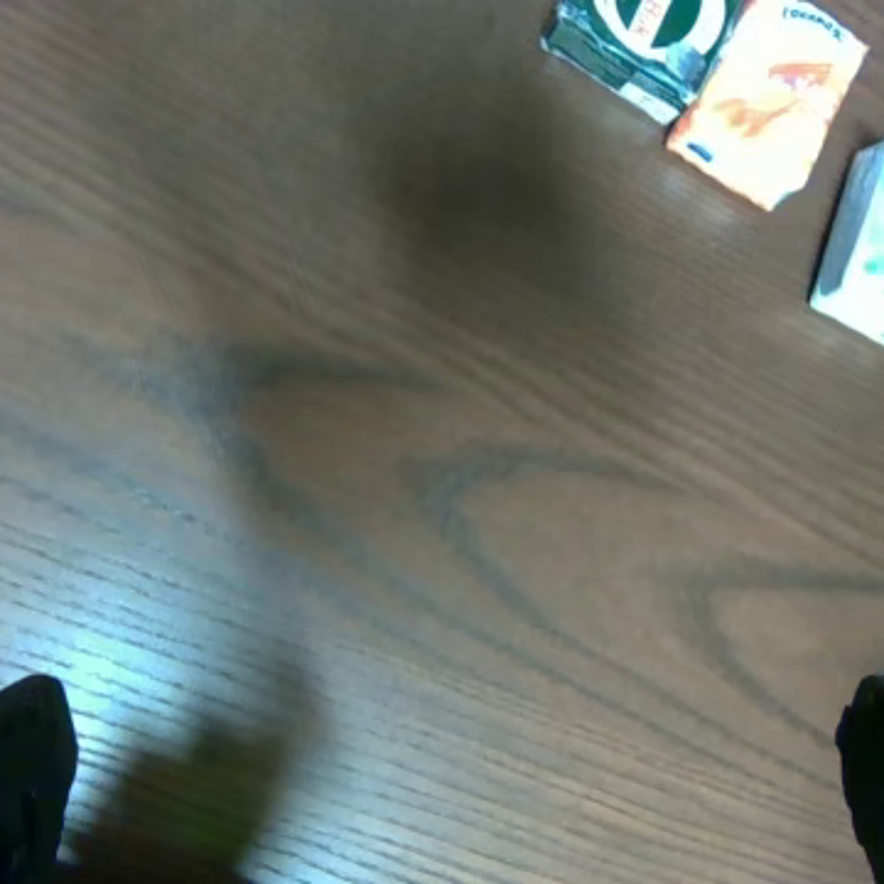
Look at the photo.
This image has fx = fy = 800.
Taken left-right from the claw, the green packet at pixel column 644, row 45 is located 7.2 centimetres right.
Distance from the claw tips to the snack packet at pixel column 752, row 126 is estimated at 28.2 centimetres.
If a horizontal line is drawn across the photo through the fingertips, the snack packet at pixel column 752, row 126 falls above it.
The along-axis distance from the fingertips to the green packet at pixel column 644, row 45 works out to 25.4 centimetres.
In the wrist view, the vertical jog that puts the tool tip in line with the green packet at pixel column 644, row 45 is 7.6 centimetres up.
